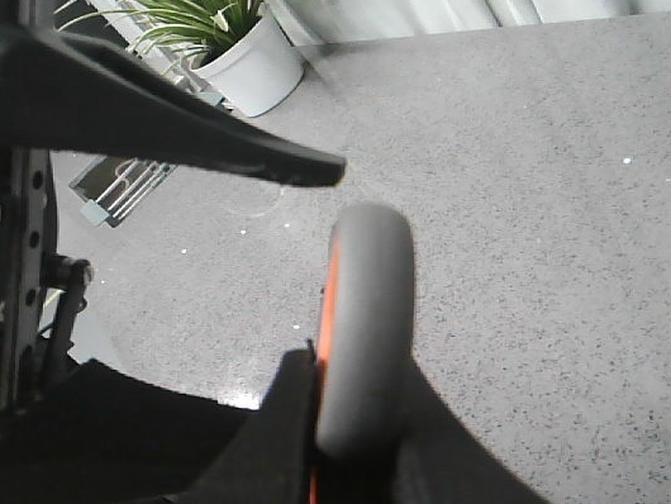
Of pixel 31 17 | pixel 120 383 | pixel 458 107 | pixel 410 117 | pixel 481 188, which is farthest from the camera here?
pixel 410 117

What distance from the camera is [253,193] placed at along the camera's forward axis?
92.9 cm

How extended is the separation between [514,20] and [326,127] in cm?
30.3

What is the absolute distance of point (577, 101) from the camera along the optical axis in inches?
23.62

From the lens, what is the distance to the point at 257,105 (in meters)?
1.126

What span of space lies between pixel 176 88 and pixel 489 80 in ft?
2.055

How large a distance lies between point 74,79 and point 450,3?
797 millimetres

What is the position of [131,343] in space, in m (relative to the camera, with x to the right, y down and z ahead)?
(-0.271, 0.121, 0.837)

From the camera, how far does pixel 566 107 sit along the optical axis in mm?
605

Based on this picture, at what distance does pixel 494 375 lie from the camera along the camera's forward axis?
0.448 meters

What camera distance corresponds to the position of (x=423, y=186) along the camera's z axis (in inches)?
26.06

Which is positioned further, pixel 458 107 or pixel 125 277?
pixel 125 277

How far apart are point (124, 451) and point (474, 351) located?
0.333 metres

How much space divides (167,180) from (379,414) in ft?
3.973

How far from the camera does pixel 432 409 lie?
8.9 cm

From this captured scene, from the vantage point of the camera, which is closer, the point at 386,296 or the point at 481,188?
the point at 386,296

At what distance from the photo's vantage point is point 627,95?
0.562 metres

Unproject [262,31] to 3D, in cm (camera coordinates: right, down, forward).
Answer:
(-12.6, -38.3, 106.4)

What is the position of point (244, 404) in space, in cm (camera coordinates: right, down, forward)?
(-8.7, 14.6, 60.5)

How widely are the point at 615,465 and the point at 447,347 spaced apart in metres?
0.158

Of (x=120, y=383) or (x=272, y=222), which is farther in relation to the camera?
(x=272, y=222)

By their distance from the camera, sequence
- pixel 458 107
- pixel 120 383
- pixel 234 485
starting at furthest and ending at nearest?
pixel 458 107, pixel 120 383, pixel 234 485

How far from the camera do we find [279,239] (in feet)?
2.565
